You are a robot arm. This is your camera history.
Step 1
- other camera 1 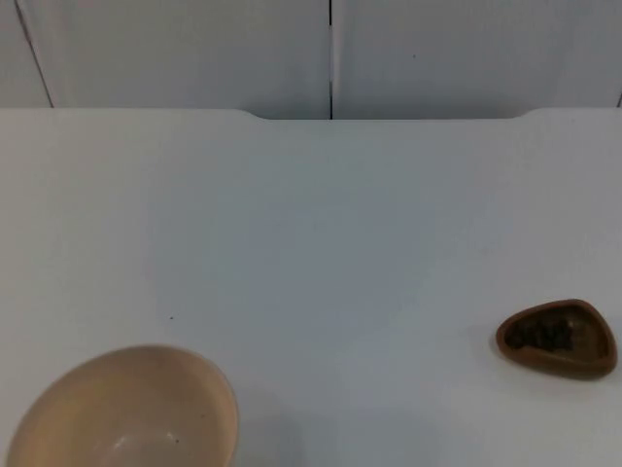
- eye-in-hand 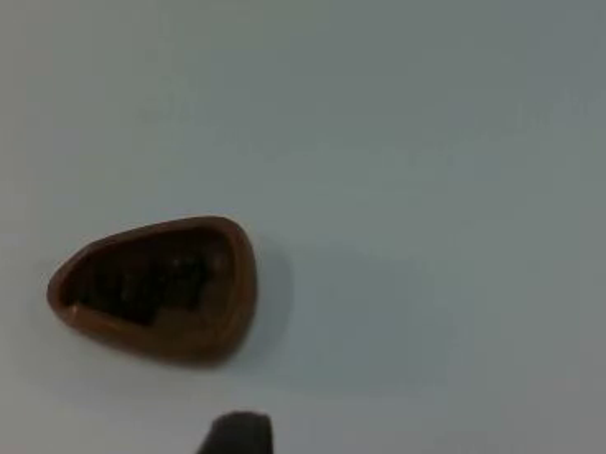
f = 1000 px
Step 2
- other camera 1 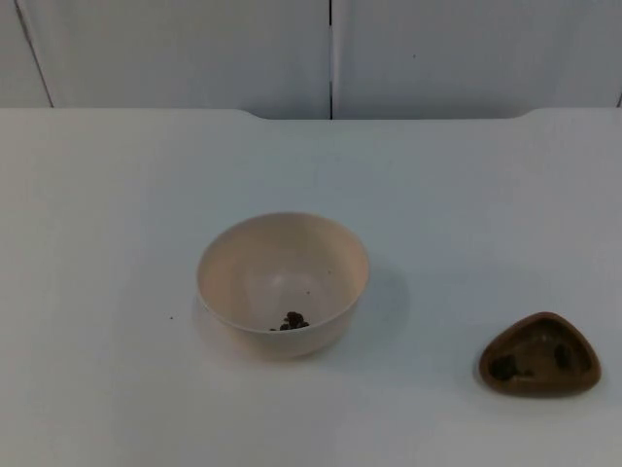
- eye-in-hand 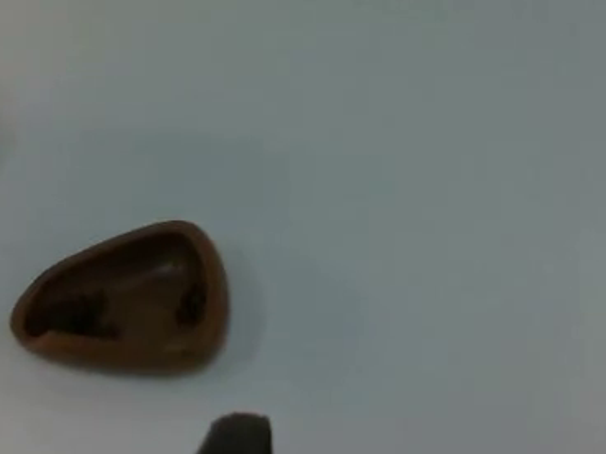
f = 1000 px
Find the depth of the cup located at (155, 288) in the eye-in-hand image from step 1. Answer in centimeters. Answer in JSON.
{"estimate_cm": 47.0}
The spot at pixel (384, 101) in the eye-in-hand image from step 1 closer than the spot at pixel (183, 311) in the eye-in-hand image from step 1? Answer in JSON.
{"estimate": false}
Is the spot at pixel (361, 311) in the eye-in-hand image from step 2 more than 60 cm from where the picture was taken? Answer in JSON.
{"estimate": false}
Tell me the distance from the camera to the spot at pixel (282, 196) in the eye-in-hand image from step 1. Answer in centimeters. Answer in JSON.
{"estimate_cm": 51.4}
